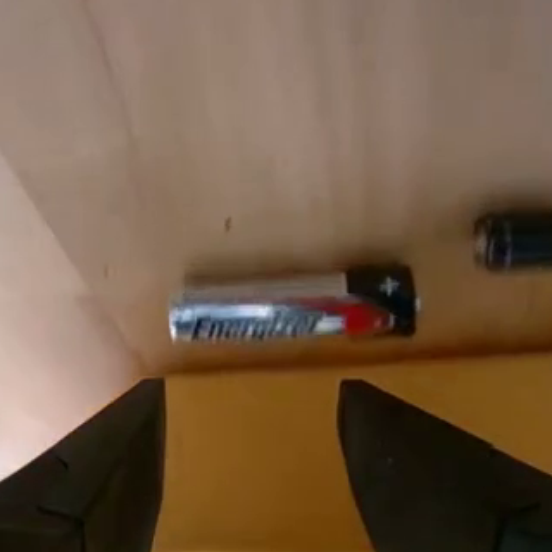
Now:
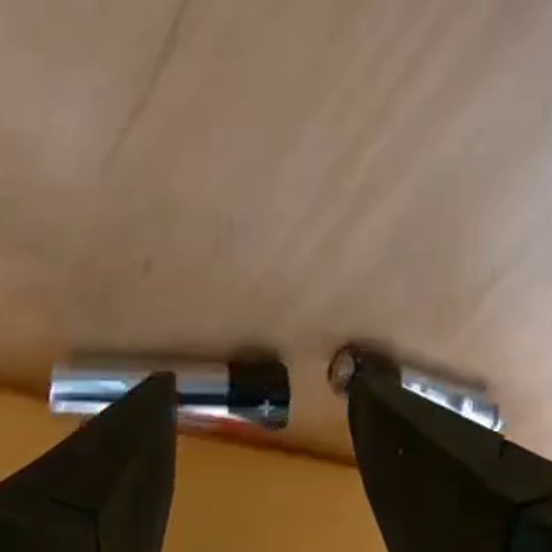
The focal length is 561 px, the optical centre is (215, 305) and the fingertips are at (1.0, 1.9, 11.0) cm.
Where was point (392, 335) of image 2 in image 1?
[537, 182]
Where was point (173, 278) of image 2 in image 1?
[251, 224]
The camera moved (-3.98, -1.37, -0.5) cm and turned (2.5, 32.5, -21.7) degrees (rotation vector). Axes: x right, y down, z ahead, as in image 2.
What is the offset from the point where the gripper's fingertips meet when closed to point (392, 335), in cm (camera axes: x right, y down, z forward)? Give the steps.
Match in image 1: (537, 182)
Lens distortion: small
Corrected for the turn = (537, 182) rotated by (-2.5, -32.5, 21.7) degrees = (209, 277)
Parallax in x = 209 - 392 = -183 px
Pixels from centre = 209 - 215 = -6 px
Depth = (focal length * move right - pixels from centre * move ahead) / parallax = (561 * (-3.98) - (-6) * (-0.5)) / (-183) = (-2232.78 - 3) / (-183) = -2235.78 / (-183) = 12.2 cm
Right of the camera = (x - centre x) * depth / focal length = (392 - 215) * 12.2 / 561 = 3.8 cm
Down from the camera = (y - centre y) * depth / focal length = (335 - 305) * 12.2 / 561 = 0.7 cm
From the fingertips = (right, down, depth) - fingertips = (3.8, 0.7, 12.2) - (1.0, 1.9, 11.0) = (2.8, -1.2, 1.2) cm
Is that point where the fingertips would close? no
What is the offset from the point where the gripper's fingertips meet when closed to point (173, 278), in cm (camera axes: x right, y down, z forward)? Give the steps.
Match in image 1: (251, 224)
Lens distortion: small
Corrected for the turn = (251, 224) rotated by (-2.5, -32.5, 21.7) degrees = (-56, 196)
Parallax in x = -56 - 173 = -229 px
Pixels from centre = -56 - 215 = -271 px
Depth = (focal length * move right - pixels from centre * move ahead) / parallax = (561 * (-3.98) - (-271) * (-0.5)) / (-229) = (-2232.78 - 135.5) / (-229) = -2368.28 / (-229) = 10.3 cm
Right of the camera = (x - centre x) * depth / focal length = (173 - 215) * 10.3 / 561 = -0.8 cm
Down from the camera = (y - centre y) * depth / focal length = (278 - 305) * 10.3 / 561 = -0.5 cm
From the fingertips = (right, down, depth) - fingertips = (-0.8, -0.5, 10.3) - (1.0, 1.9, 11.0) = (-1.8, -2.4, -0.7) cm
Is that point where the fingertips would close? no
